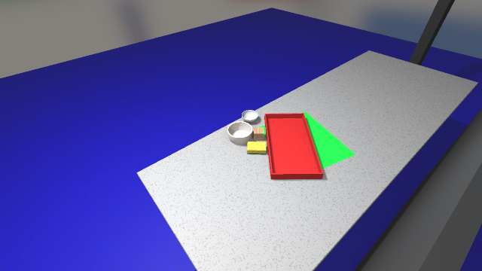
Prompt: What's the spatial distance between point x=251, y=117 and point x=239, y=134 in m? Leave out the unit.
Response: 0.148

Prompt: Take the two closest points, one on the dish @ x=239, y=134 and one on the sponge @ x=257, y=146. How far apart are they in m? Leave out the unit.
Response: 0.012

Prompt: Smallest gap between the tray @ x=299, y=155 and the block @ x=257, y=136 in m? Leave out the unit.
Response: 0.013

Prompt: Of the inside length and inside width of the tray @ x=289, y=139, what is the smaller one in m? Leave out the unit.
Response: 0.198

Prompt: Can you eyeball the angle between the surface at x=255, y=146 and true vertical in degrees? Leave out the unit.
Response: 87

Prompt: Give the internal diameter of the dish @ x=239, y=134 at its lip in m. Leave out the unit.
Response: 0.113

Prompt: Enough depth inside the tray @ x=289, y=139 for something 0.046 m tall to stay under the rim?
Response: no

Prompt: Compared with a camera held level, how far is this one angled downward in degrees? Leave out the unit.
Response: 42

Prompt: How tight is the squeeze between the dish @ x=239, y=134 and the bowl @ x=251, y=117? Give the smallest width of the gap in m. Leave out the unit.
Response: 0.042

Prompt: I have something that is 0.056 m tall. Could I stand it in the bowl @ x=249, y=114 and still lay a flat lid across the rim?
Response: no

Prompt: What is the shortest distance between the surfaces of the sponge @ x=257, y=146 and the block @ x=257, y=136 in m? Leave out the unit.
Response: 0.034

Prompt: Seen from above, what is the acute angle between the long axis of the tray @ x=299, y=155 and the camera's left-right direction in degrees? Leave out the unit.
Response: 89

